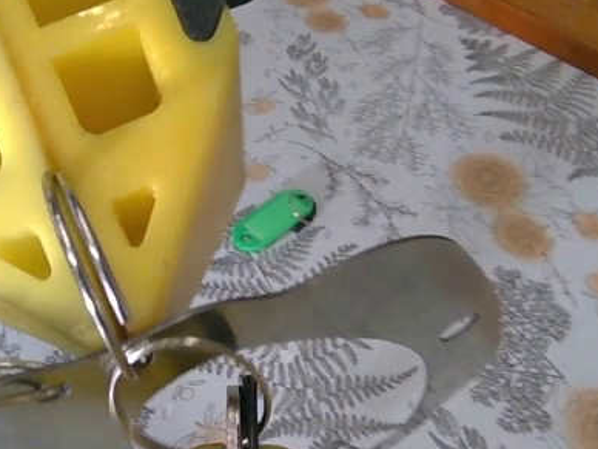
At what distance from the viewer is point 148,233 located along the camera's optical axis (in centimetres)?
6.6

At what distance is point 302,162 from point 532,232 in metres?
0.128

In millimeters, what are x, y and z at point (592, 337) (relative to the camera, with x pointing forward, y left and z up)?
(291, -135, -52)

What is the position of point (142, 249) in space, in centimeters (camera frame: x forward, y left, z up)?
(6.6, 1.7, -0.3)

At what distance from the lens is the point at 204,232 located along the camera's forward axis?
0.076 metres

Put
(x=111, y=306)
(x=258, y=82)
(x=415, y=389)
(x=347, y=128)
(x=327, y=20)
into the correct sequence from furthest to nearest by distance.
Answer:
(x=327, y=20) > (x=258, y=82) > (x=347, y=128) > (x=415, y=389) > (x=111, y=306)

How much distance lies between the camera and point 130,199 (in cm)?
6.6

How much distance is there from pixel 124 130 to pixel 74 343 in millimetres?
25

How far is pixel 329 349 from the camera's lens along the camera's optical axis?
27.5 centimetres

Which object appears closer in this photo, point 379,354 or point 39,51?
point 39,51

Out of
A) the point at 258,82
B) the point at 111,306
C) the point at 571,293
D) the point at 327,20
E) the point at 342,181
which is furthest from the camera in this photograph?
the point at 327,20

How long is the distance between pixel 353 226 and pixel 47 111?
26.5 cm

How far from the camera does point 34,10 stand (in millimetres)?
69

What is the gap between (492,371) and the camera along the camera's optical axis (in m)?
0.276

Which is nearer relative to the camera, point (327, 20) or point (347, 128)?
point (347, 128)

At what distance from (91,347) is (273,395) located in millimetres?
201

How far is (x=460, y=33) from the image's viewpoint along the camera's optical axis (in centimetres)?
44.5

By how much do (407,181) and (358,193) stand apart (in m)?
0.030

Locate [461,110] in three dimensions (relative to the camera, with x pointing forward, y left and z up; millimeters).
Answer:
(390, -100, 71)

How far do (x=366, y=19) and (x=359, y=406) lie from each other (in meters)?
0.298

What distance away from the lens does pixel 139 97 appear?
74 mm

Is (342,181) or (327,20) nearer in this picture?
(342,181)

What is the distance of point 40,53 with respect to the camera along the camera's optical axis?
65mm
